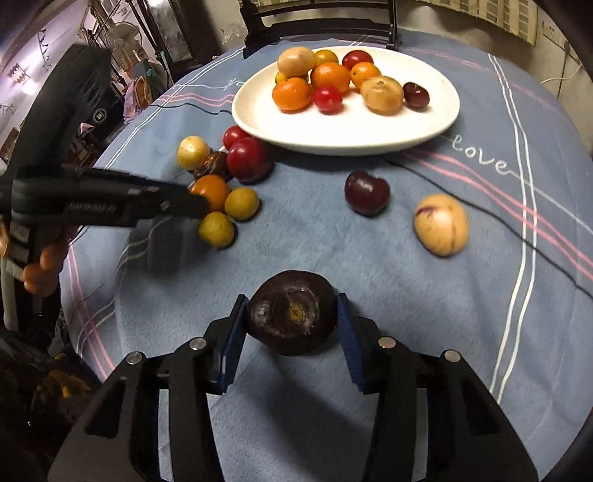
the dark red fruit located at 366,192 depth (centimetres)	14
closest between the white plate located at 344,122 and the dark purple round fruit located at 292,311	dark purple round fruit
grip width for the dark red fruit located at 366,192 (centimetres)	3
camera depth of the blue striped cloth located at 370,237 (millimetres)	148
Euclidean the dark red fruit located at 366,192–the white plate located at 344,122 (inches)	4
